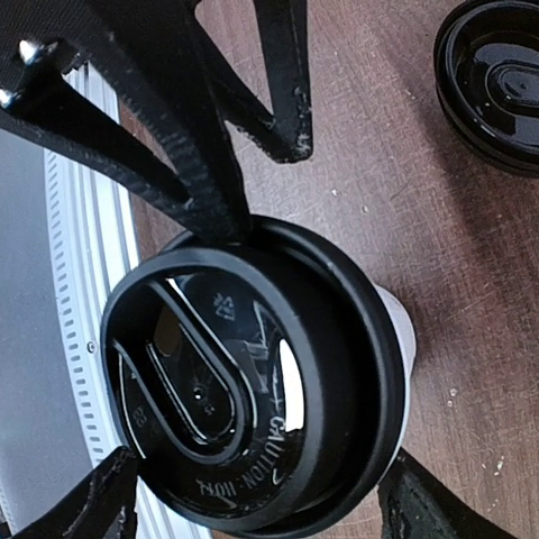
The black lid at pixel (520, 66) sits 19.8 cm from the gripper's fingertips.
